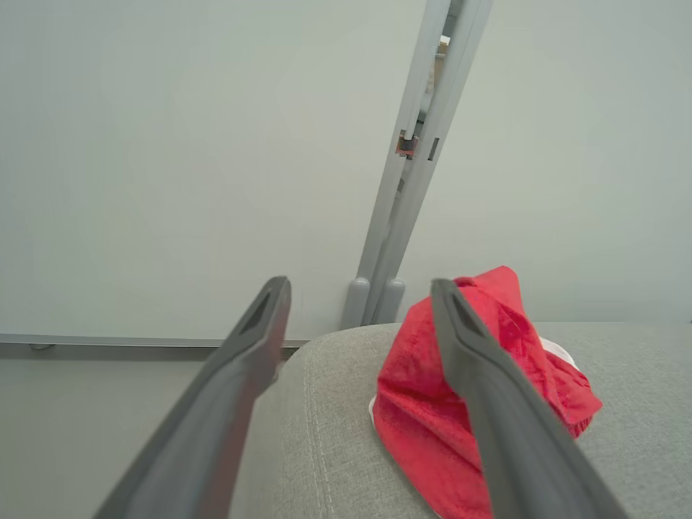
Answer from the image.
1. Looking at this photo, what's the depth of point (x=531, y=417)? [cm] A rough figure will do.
6 cm
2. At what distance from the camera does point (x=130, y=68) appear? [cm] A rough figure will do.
42 cm
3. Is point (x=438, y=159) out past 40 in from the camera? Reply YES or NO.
NO
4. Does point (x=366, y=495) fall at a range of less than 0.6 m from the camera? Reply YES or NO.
YES
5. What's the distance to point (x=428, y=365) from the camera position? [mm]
221 mm
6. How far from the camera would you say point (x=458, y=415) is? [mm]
223 mm
